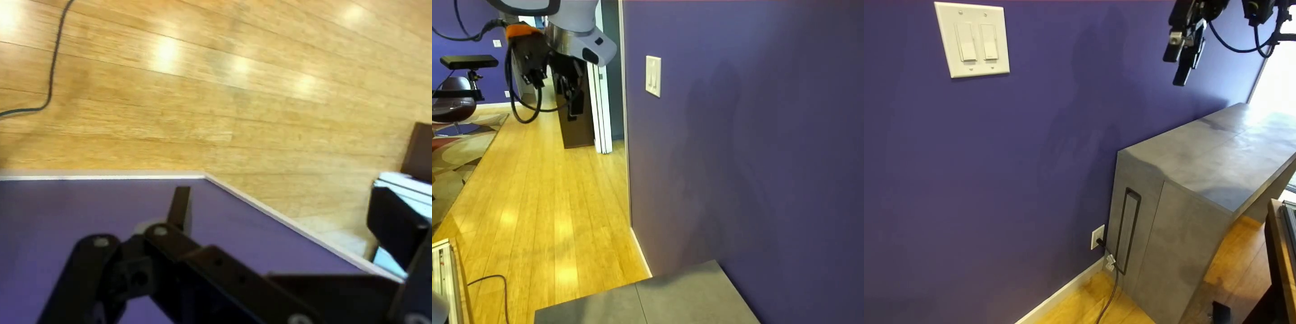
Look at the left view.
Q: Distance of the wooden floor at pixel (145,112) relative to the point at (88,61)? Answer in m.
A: 0.28 m
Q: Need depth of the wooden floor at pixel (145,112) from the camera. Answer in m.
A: 1.32 m
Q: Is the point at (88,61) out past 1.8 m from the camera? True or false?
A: false
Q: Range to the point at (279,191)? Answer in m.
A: 1.93 m
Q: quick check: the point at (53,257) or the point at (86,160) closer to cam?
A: the point at (53,257)
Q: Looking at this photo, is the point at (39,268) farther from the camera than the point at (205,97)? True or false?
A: false
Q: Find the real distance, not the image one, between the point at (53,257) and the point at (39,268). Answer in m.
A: 0.04 m
